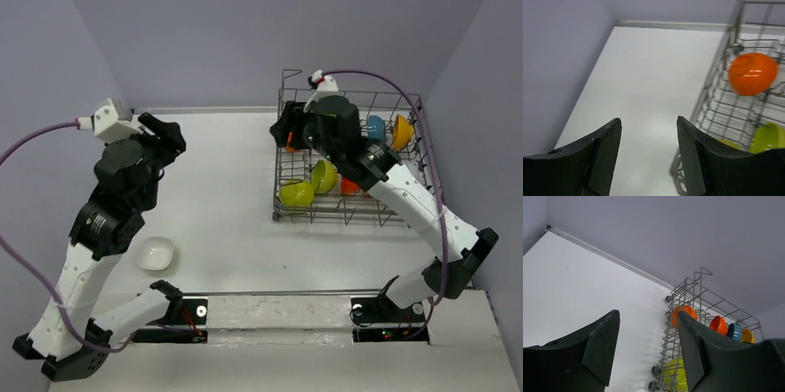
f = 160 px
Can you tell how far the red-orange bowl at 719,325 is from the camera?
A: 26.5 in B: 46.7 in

A

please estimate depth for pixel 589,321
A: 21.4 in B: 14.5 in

A

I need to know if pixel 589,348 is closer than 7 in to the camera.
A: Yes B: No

A

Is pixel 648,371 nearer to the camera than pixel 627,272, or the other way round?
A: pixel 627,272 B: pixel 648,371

B

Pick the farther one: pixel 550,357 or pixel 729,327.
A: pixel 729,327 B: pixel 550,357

A

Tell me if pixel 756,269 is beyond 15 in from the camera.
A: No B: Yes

B

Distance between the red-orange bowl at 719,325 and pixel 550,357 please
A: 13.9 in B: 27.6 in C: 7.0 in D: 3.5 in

B

